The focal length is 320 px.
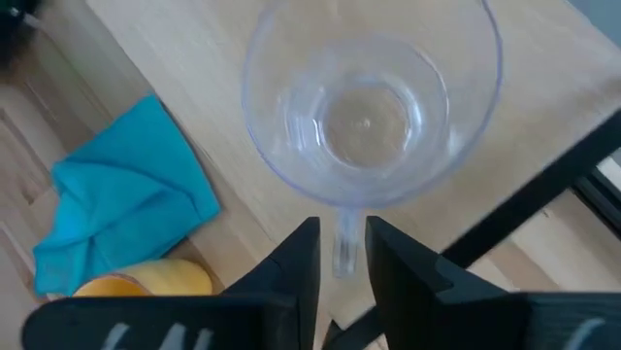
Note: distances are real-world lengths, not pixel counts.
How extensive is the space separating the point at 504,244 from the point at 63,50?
521 millimetres

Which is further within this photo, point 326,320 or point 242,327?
point 326,320

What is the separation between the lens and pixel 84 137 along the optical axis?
1.166 feet

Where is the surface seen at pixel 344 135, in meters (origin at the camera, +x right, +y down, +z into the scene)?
(0.028, -0.039, 0.310)

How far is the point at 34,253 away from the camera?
0.34 m

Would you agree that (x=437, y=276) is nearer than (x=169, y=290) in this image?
Yes

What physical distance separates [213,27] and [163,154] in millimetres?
147

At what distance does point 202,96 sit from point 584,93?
1.042 feet

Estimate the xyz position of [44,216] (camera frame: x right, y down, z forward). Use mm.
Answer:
(-314, 47, 358)

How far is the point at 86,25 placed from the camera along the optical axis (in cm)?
36.2

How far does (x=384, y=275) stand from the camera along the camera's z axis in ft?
0.27

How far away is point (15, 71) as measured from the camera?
0.37m

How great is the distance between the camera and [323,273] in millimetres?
312

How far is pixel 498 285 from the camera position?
0.964 feet

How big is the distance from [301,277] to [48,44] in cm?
47.0

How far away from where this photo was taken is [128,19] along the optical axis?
35.5 centimetres

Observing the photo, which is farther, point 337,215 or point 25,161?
point 25,161

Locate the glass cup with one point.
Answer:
[374,107]
